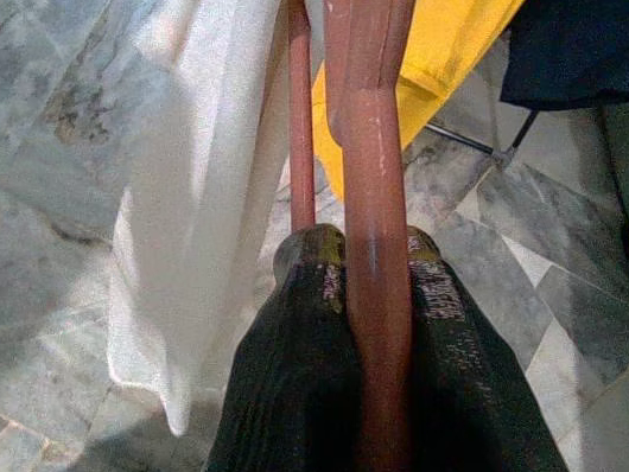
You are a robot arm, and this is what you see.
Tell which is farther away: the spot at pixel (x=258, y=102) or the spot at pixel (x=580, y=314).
spot at pixel (x=580, y=314)
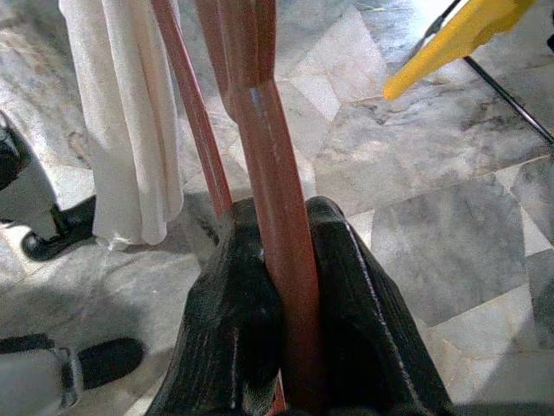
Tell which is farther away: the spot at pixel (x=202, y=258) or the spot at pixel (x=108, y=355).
spot at pixel (x=202, y=258)
